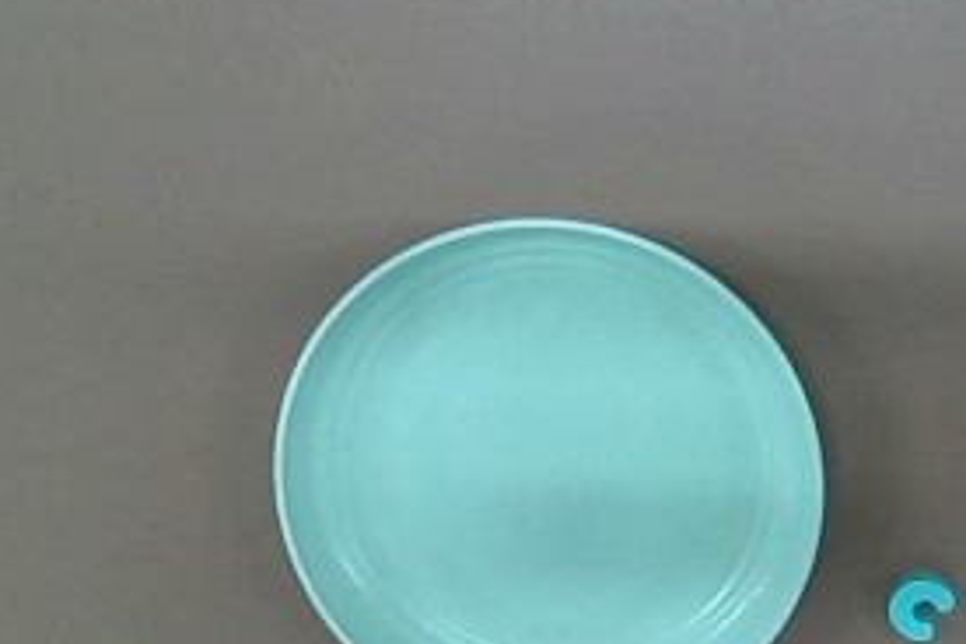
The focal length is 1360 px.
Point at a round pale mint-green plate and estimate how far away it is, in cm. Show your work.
Position in the image: (547, 470)
Edge pixels: (278, 481), (820, 481)
Size in pixels = 820 - 278 = 542 px
Actual size ≈ 19.7 cm
Depth = focal length × actual size / size in pixels = 1360 × 19.7 / 542 = 49.4 cm
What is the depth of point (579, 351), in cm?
49.6
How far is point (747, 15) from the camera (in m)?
0.466
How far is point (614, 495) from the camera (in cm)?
50.9
